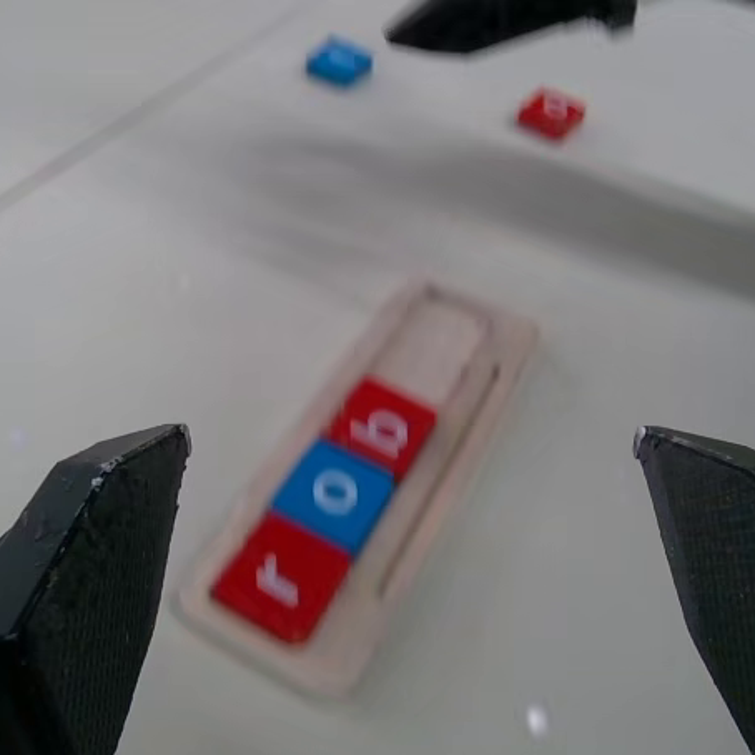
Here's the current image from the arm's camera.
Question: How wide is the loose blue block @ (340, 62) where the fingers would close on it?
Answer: 35mm

